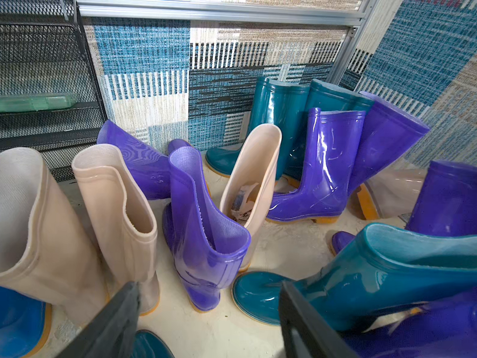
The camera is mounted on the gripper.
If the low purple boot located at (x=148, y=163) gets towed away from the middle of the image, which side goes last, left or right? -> right
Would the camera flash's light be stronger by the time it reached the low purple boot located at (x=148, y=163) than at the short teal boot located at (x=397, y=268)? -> no
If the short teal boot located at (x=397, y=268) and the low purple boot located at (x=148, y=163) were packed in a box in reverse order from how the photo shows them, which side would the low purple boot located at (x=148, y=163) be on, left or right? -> right
